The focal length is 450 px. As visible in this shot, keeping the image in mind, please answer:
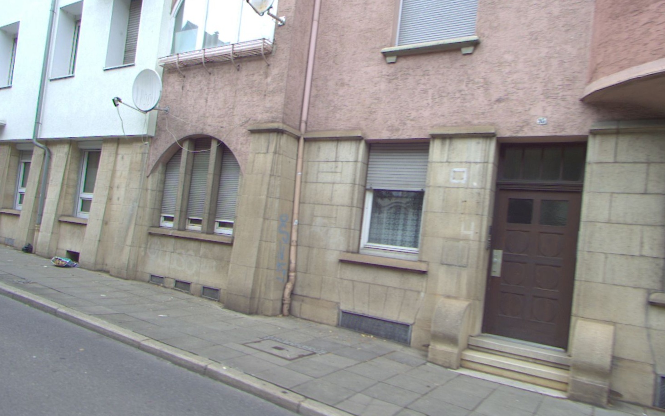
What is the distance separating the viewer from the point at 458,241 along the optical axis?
6604mm

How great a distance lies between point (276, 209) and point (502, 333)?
413 centimetres

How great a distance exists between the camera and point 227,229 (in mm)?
8772

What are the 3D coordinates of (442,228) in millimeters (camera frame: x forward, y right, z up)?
(6742, 1663, -302)

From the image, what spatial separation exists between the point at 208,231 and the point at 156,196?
1784 mm

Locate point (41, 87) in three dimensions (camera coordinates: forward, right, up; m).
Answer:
(12.14, -7.55, 2.99)

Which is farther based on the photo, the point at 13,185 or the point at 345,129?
the point at 13,185

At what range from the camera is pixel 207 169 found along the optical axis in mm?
9284

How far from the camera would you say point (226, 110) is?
28.8 feet

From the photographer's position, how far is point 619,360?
5318mm

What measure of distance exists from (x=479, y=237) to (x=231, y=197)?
186 inches

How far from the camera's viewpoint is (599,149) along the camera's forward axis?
19.0ft

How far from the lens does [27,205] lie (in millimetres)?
12213

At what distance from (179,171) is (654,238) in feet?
27.7

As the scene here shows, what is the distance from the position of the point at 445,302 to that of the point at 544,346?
4.84 ft

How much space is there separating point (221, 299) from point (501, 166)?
5335mm

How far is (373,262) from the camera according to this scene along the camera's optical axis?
23.6 ft

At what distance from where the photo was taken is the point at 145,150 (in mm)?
9897

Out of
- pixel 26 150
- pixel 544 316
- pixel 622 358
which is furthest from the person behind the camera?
pixel 26 150

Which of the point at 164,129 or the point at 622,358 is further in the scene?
the point at 164,129

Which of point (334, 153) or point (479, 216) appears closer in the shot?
point (479, 216)

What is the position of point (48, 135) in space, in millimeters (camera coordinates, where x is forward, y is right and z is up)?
(11921, -7286, 1775)

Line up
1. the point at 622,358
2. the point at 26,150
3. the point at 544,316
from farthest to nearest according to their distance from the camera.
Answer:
1. the point at 26,150
2. the point at 544,316
3. the point at 622,358
